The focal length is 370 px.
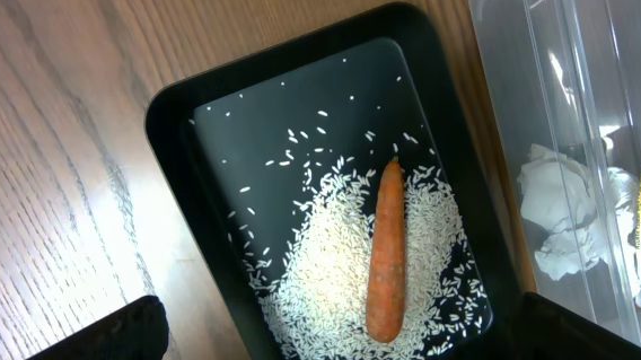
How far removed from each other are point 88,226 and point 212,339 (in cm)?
11.9

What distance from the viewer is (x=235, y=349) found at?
27.7cm

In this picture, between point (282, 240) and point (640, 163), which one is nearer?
point (282, 240)

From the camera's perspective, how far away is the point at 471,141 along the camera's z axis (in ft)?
0.781

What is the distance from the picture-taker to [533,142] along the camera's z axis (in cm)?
26.8

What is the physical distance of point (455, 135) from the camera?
9.85 inches

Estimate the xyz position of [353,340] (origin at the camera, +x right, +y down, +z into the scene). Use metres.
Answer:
(0.026, 0.124, 0.282)

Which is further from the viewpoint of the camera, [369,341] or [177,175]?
[369,341]

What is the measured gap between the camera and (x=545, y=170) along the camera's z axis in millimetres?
259

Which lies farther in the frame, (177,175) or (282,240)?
(282,240)

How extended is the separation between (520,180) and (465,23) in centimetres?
12.6

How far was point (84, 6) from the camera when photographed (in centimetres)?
24.4

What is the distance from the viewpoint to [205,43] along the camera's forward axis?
0.829ft

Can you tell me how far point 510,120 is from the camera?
0.273 metres

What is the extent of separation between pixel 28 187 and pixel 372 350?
0.894ft

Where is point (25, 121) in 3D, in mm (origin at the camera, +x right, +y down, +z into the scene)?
(-195, -39, 249)

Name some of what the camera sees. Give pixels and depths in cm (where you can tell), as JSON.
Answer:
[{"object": "clear tub", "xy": [514, 49]}, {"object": "black tray", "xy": [166, 115], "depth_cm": 23.6}, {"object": "carrot", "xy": [386, 252], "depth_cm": 25.4}]

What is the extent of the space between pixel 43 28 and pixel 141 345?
25.1cm
